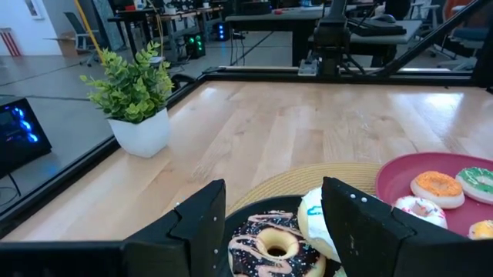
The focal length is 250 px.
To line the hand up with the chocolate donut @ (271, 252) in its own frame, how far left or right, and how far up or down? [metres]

0.011 right; 0.118 down

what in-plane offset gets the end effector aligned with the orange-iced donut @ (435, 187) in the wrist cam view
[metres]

0.200 right; 0.088 down

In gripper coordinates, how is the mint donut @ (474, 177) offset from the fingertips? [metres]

0.256 right; 0.084 down; 0.163 forward

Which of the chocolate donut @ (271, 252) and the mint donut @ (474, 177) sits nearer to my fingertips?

chocolate donut

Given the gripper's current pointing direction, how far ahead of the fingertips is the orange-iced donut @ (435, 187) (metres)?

0.148

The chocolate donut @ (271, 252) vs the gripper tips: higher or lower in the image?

lower

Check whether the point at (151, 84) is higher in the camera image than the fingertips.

yes

